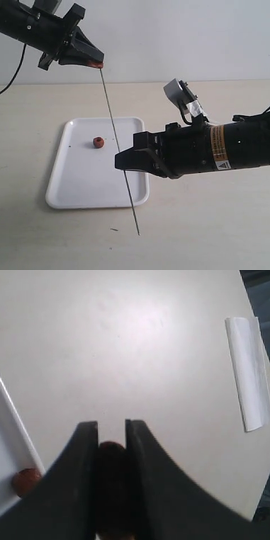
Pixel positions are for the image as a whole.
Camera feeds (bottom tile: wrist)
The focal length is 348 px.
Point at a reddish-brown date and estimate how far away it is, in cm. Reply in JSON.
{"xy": [111, 452], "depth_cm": 11.3}
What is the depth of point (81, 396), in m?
0.40
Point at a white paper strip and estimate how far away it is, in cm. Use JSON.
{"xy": [249, 373], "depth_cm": 75.8}
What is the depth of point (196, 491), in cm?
7.5
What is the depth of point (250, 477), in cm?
68.2
